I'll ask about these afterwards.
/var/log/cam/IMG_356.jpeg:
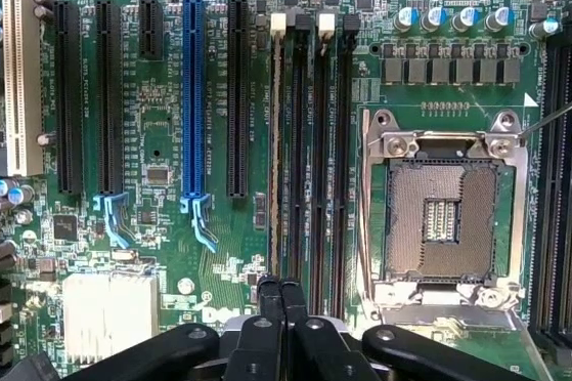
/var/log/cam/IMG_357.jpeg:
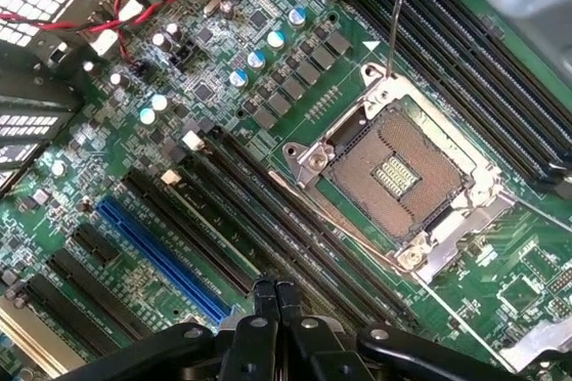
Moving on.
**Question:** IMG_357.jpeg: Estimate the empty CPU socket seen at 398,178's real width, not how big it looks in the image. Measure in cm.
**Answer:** 5.8 centimeters

